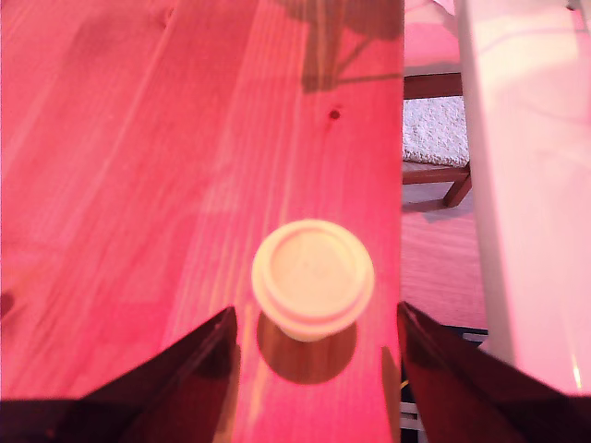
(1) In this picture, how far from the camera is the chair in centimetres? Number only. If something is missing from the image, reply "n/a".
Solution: 111.9
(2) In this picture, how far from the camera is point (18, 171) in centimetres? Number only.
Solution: 18.2
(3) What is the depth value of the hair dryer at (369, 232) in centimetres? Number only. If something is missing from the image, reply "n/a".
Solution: n/a
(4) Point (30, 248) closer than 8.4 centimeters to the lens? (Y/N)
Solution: N
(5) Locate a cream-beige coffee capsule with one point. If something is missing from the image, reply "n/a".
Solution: (312, 277)
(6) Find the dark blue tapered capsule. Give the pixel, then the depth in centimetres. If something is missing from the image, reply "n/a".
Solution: n/a
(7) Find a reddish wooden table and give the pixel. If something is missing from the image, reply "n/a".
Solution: (112, 184)
